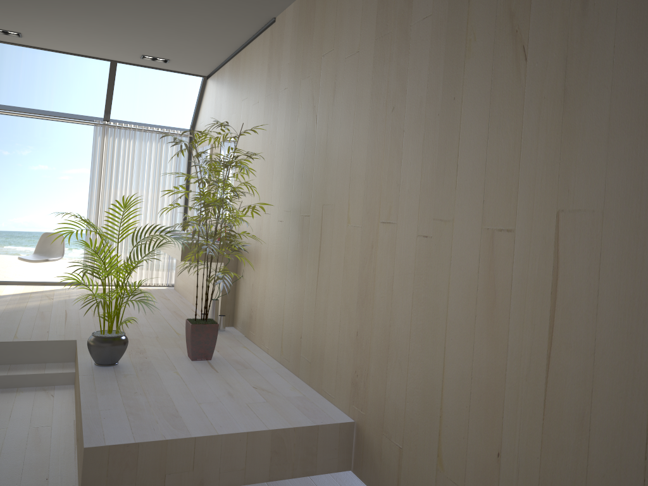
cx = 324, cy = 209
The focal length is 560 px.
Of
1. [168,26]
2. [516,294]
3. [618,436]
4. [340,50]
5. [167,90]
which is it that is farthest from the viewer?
[167,90]

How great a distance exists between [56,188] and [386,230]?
15639 millimetres

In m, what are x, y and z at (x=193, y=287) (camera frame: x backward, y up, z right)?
(-6.30, -0.88, -1.46)

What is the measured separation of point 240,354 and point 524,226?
9.27 feet

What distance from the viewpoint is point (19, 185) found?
624 inches

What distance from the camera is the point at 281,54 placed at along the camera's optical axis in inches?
180

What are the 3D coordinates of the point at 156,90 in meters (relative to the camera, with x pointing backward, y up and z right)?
(-17.09, 3.64, -5.11)

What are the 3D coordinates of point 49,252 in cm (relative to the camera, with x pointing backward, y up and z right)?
(-666, -51, -327)

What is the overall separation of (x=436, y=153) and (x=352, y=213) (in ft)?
2.72

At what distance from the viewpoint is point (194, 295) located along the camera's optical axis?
20.5 feet

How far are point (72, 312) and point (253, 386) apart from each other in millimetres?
2718

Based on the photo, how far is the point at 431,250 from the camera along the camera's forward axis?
8.25 ft

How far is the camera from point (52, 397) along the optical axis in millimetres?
3798

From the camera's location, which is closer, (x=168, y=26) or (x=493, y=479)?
(x=493, y=479)

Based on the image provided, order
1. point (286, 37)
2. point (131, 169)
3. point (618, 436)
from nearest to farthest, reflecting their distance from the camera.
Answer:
point (618, 436) → point (286, 37) → point (131, 169)

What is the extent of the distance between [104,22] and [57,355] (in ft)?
9.87

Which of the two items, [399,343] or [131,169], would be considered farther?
[131,169]

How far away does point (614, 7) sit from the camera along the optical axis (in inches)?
68.7

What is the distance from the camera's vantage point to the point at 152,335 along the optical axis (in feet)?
15.3

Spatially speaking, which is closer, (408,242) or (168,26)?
(408,242)

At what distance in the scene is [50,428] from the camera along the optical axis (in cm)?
329

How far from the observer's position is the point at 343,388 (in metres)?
3.18

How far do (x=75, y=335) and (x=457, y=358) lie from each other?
337cm
